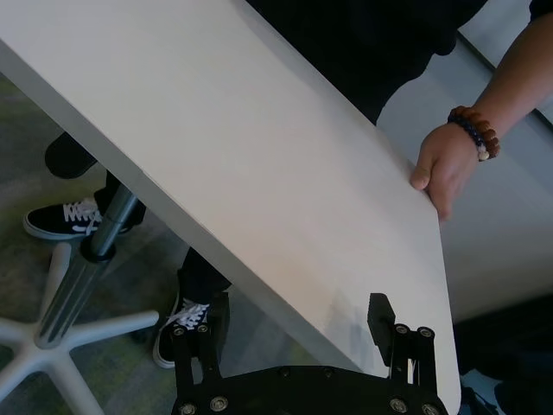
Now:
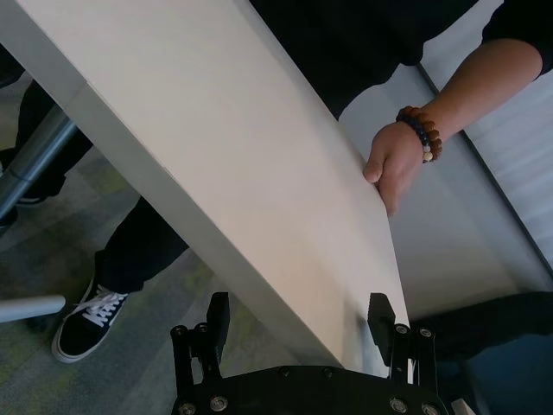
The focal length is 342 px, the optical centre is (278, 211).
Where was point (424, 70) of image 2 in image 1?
[473, 46]
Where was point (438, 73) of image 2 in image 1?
[490, 48]
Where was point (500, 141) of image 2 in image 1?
out of view
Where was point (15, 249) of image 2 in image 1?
[114, 273]
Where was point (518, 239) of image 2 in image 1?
out of view
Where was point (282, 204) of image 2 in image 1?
[320, 226]
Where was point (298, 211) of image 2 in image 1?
[334, 229]
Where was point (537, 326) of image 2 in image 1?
out of view
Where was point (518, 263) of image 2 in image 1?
out of view
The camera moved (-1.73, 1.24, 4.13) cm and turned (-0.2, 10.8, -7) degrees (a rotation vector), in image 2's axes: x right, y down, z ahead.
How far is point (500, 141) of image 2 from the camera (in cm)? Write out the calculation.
Same point in image 1: out of view, so can't triangulate
Estimated depth ≈ 111.8 cm
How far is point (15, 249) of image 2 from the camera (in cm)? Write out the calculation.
Same point in image 1: (114, 273)
Lens distortion: small
Without the rotation = (114, 273) rotated by (0.2, -10.8, 7) degrees = (18, 252)
Parallax in x = 18 - 15 = 3 px, too small to triangulate
Estimated depth ≈ 78.5 cm
